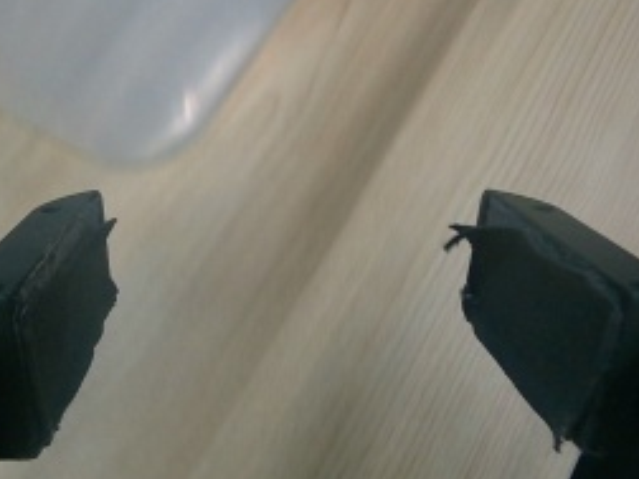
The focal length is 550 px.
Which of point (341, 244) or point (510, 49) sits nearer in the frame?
point (341, 244)

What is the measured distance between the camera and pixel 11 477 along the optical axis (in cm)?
14.9

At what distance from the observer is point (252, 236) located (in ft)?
0.567

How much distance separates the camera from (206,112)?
0.188 m

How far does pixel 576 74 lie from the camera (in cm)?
19.0

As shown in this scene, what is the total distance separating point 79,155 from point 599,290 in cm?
16.4

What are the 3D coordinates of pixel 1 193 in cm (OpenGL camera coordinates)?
(-11.1, 1.6, -17.9)

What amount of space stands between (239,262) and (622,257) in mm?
110

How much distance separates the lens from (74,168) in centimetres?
18.2

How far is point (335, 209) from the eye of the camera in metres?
0.176

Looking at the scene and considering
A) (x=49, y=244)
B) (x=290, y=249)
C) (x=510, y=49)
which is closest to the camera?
(x=49, y=244)

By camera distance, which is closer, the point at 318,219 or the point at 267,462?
the point at 267,462

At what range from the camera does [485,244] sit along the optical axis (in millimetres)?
105

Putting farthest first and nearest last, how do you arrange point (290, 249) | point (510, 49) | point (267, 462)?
point (510, 49), point (290, 249), point (267, 462)

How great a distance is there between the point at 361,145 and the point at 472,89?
0.042 meters

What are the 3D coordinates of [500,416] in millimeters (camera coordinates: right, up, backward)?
(48, -48, -154)

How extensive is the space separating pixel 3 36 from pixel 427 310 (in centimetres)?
18.8

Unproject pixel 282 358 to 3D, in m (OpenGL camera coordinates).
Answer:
(-0.011, -0.035, -0.160)

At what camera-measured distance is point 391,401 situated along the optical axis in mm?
156

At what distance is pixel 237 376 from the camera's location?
15.8cm

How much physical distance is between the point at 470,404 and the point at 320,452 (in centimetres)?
4.3

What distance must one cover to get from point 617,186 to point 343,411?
0.349 ft

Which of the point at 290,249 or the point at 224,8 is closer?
the point at 290,249
